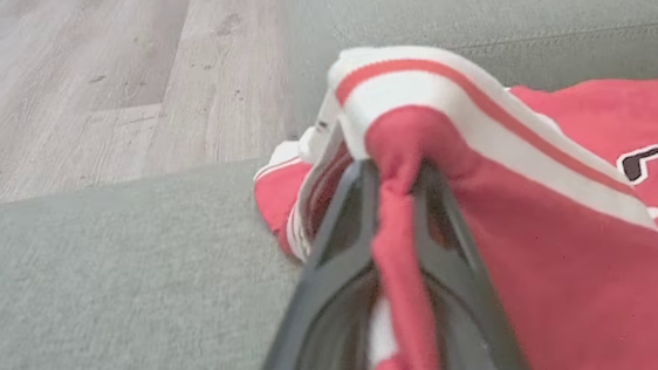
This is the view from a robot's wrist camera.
1. From this vantage point, how far off is the surface at [90, 124]?
Approx. 107.0 cm.
2. Please estimate how far the surface at [48, 288] lies from the surface at [580, 163].
Approx. 19.5 cm.
3. Find the distance between the surface at [580, 163] and the camera.
Approx. 13.5 cm.
4. Please report the distance between the lens and the surface at [41, 91].
Approx. 118.6 cm.
